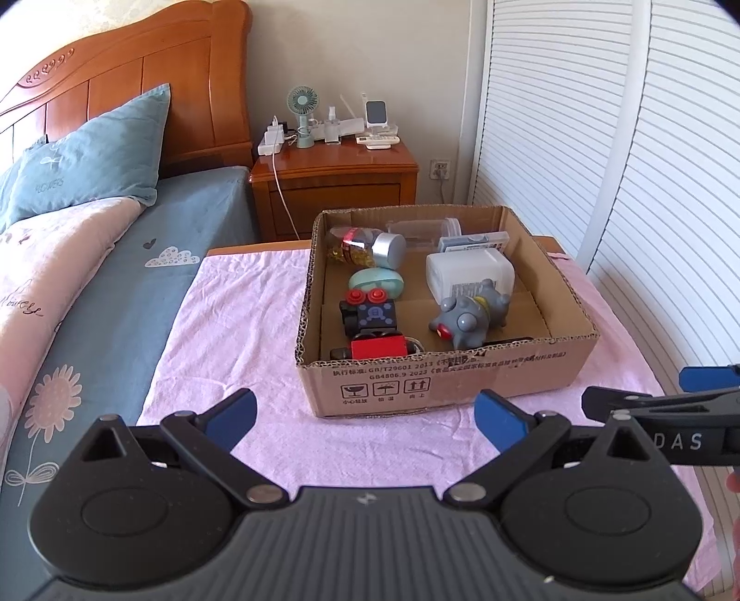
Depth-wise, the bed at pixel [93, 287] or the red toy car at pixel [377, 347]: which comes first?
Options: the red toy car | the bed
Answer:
the red toy car
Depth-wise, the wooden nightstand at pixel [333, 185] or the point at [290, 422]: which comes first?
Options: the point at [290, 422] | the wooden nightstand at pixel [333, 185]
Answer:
the point at [290, 422]
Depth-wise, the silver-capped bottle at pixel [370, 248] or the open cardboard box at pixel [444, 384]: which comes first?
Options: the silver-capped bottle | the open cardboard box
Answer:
the open cardboard box
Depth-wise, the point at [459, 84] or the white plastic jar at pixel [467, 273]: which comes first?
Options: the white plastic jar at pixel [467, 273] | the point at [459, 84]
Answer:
the white plastic jar at pixel [467, 273]
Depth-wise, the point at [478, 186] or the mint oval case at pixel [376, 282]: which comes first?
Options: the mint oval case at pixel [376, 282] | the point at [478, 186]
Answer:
the mint oval case at pixel [376, 282]
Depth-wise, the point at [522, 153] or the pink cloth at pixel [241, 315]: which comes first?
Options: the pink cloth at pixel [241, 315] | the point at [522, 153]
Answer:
the pink cloth at pixel [241, 315]
